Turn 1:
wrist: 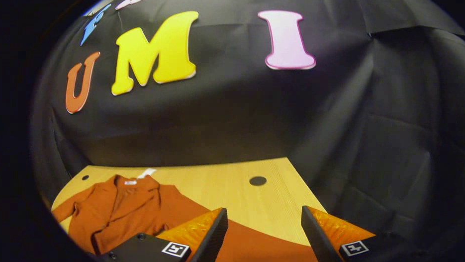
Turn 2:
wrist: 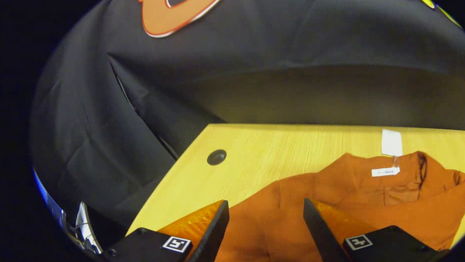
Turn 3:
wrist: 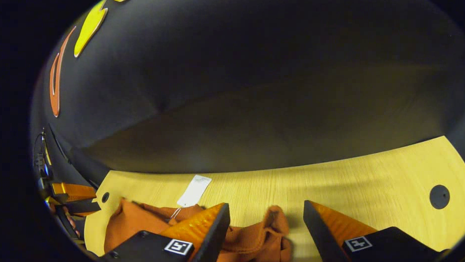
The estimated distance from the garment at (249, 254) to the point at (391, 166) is 27.7 centimeters.
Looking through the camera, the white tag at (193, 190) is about 29.7 centimeters away.
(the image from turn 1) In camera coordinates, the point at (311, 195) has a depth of 35.4 centimeters.
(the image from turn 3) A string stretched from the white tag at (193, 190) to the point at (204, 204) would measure 4.7 centimeters.
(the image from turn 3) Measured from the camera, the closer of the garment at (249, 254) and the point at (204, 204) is the garment at (249, 254).
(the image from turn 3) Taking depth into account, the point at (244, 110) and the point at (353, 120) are 13.5 centimeters apart.
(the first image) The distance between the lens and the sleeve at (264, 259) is 19.2 centimeters.
